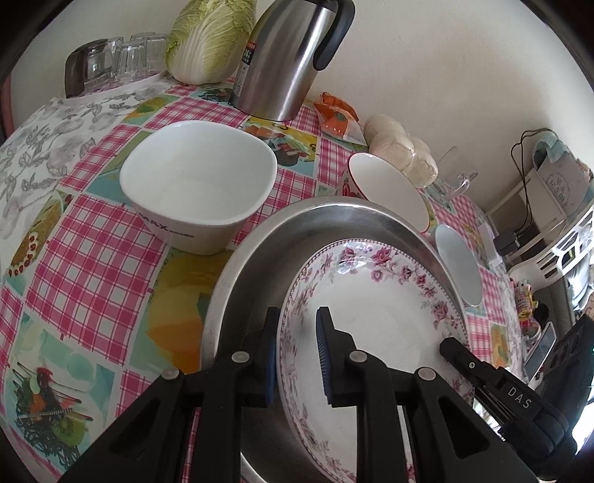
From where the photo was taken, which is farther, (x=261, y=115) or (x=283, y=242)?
(x=261, y=115)

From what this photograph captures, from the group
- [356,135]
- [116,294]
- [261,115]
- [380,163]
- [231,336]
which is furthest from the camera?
[356,135]

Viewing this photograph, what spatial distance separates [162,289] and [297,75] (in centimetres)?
33.4

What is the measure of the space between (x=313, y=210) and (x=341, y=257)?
36 millimetres

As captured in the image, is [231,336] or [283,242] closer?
[231,336]

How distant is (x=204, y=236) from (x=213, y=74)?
14.15 inches

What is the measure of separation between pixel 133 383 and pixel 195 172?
189 millimetres

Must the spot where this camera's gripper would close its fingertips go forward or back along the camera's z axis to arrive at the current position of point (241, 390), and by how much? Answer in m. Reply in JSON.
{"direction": "back", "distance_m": 0.066}

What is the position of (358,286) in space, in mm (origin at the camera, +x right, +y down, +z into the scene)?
(45, 22, 158)

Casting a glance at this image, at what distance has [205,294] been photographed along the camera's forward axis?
0.528ft

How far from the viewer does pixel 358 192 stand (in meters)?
0.193

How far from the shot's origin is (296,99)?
30.9 centimetres

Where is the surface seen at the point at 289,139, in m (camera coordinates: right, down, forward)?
(-0.010, -0.169, 0.303)

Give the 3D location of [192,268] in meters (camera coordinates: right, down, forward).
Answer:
(-0.081, 0.010, 0.167)

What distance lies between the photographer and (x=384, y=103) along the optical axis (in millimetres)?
434

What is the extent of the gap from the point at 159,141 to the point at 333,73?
0.450 metres

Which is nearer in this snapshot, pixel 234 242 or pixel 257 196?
pixel 257 196

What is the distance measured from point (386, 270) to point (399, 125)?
35.3cm

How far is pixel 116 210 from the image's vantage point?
6.21 inches

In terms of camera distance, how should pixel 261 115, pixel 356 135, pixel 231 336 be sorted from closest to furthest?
pixel 231 336
pixel 261 115
pixel 356 135

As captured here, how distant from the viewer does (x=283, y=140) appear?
0.298 meters

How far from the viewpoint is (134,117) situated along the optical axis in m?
0.218

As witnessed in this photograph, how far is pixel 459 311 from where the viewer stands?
174 mm

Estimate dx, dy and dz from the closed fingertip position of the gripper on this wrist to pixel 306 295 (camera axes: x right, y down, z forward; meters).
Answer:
(0.007, -0.011, 0.004)

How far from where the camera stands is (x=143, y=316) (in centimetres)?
13.2

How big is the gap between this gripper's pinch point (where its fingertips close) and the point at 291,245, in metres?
0.042

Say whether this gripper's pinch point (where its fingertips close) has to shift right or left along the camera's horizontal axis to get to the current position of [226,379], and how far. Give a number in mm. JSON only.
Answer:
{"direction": "left", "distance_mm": 22}
